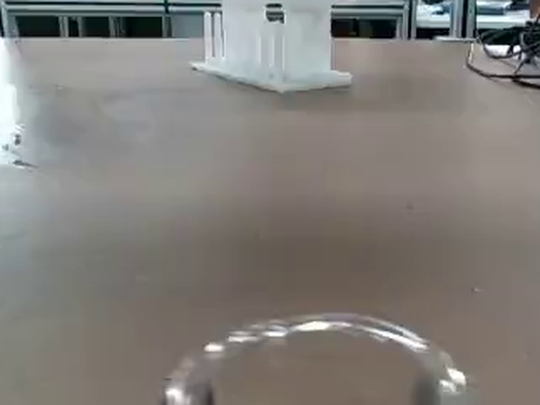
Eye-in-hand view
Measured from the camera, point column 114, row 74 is 0.835 metres away.
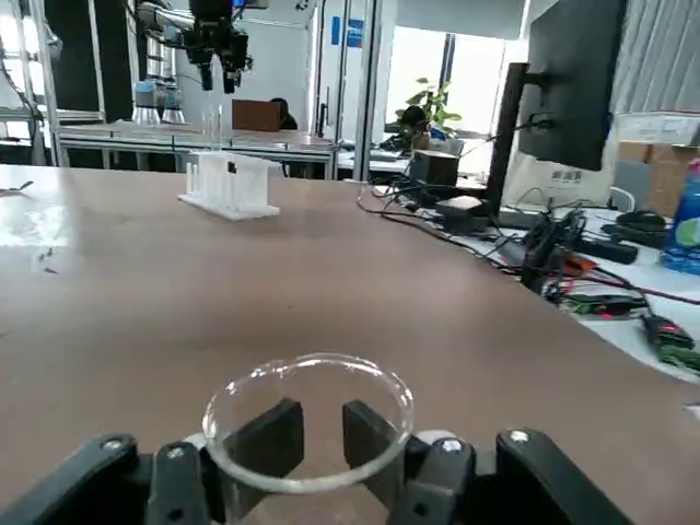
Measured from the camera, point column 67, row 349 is 0.307 metres away.
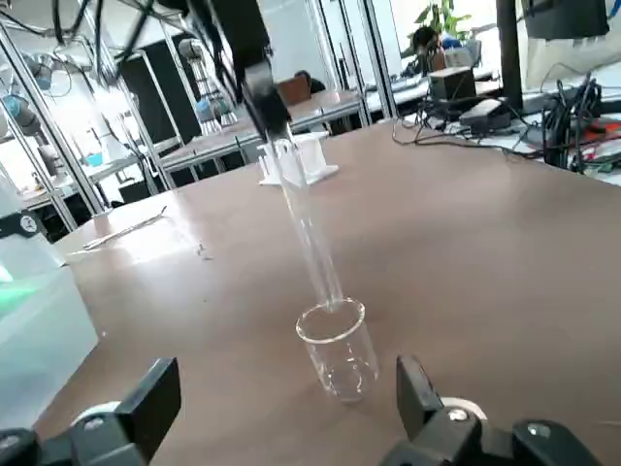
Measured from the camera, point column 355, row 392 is 0.267 metres away.
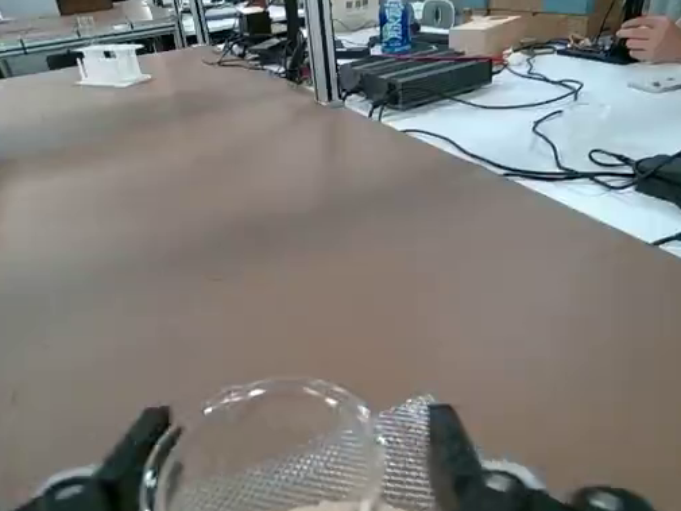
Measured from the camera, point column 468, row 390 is 0.359 metres away.
